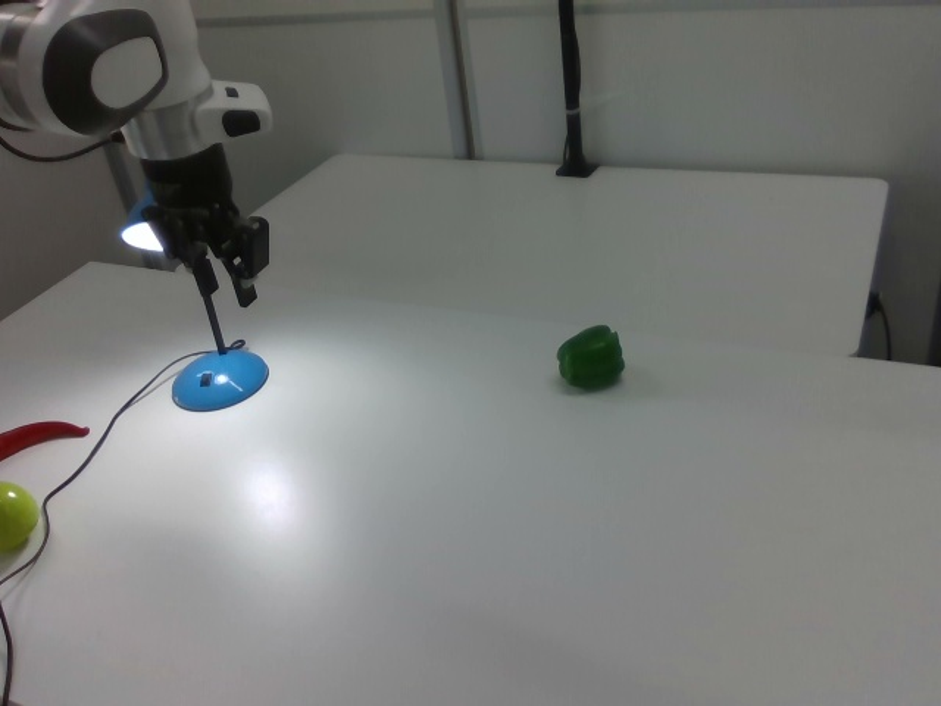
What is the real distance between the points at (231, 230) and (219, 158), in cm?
7.5
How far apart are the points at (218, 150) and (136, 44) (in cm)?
14.7
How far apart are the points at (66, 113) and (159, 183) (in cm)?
14.9
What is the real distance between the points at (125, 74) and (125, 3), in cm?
5.7
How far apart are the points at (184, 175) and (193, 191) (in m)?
0.017
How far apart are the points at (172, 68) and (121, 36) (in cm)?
7.4
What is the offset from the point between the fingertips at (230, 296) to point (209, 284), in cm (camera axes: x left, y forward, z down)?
2.2, 0.3, -1.3
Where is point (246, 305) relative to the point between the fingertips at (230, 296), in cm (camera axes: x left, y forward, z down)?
-2.2, -2.0, 1.0
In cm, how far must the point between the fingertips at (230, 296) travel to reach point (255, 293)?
3.7
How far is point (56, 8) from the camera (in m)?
0.658
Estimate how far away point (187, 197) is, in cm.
81.5
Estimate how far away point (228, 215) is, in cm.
84.8
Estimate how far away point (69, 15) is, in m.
0.656
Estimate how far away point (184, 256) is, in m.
0.904
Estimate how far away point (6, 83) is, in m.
0.660
